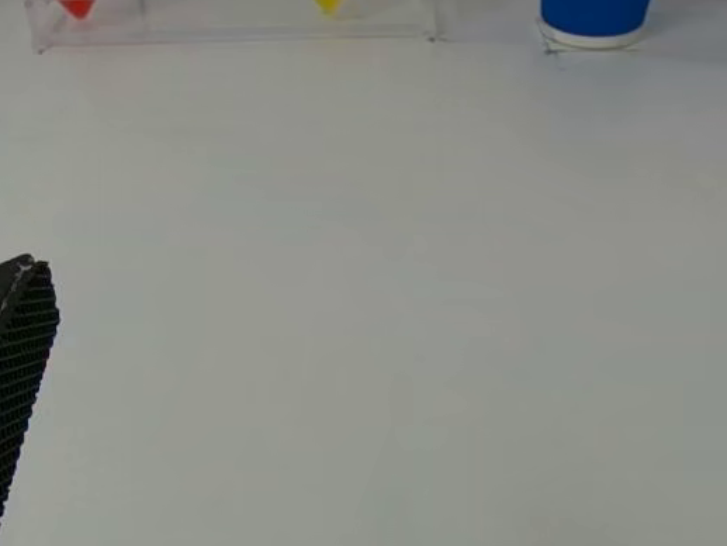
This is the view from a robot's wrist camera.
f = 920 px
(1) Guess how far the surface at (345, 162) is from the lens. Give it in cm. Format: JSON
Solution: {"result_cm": 42.9}
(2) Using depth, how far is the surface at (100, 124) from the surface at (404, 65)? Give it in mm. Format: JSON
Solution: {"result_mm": 169}
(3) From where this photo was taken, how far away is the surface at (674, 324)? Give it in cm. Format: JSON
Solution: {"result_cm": 33.5}
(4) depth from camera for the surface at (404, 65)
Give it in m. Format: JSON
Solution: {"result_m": 0.515}
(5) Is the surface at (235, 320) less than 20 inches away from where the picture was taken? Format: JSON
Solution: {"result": true}
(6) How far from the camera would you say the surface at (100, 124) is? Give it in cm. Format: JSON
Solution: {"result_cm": 46.2}
